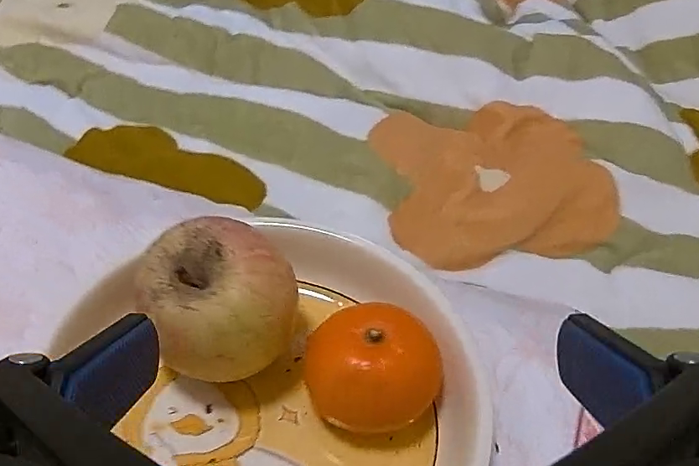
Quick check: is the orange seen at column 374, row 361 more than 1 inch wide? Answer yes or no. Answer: Yes
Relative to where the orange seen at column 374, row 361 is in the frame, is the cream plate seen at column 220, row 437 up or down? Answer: Down
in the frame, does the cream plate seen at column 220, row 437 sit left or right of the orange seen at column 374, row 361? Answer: Left
